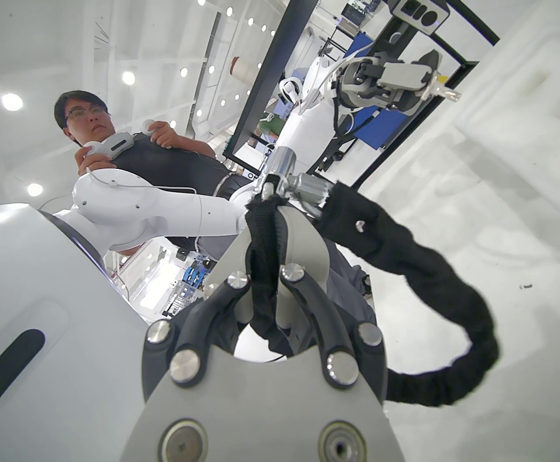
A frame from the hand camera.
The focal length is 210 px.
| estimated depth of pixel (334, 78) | 27.1 centimetres |
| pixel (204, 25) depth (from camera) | 414.9 centimetres |
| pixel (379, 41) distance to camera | 27.8 centimetres |
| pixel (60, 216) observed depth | 28.4 centimetres |
